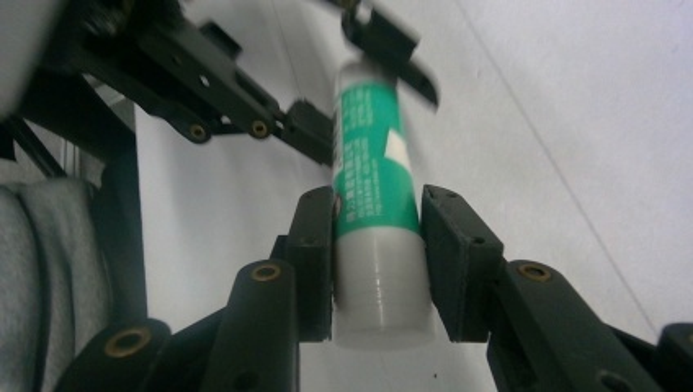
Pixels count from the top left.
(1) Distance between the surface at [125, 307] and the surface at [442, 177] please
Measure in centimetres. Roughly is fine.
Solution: 26 centimetres.
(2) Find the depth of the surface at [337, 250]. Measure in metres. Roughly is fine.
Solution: 0.09 metres.
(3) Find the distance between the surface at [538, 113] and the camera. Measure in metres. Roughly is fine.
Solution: 0.15 metres.
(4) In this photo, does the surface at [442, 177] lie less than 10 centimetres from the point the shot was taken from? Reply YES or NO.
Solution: NO.
